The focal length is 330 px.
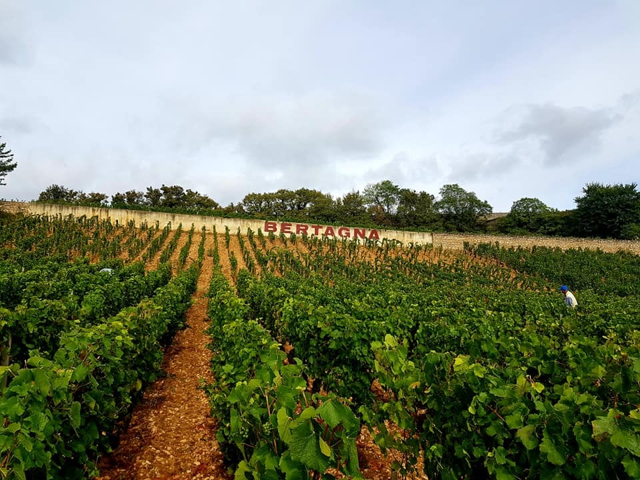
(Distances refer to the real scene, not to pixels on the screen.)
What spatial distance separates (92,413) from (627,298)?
22.5m

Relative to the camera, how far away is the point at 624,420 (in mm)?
2021

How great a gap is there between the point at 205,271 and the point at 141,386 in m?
20.6

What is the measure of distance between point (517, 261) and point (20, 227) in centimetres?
4555

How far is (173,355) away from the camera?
8883mm

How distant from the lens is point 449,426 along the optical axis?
2.93 metres

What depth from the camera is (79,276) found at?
11.5m

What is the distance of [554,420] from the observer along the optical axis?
2307 mm

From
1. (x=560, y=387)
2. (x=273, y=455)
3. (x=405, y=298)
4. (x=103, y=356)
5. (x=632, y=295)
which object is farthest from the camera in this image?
(x=632, y=295)

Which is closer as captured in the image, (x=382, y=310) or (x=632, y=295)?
(x=382, y=310)

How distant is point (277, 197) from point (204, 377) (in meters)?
67.7

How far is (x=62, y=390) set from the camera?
2762 millimetres

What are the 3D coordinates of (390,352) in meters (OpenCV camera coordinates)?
(0.76, 1.22, 3.59)

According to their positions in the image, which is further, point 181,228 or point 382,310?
point 181,228

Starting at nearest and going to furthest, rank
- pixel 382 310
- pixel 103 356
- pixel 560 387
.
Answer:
pixel 560 387
pixel 103 356
pixel 382 310

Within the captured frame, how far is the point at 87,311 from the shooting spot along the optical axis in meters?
6.45

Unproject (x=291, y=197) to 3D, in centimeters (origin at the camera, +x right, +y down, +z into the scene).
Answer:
(-627, -937, 7312)

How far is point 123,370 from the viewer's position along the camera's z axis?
431 centimetres

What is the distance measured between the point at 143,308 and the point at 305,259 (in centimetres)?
2372

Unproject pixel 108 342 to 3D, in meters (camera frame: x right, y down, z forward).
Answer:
(-2.42, 1.17, 3.78)

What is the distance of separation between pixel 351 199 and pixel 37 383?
6604 cm

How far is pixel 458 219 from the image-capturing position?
6328cm

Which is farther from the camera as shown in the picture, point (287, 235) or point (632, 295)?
point (287, 235)
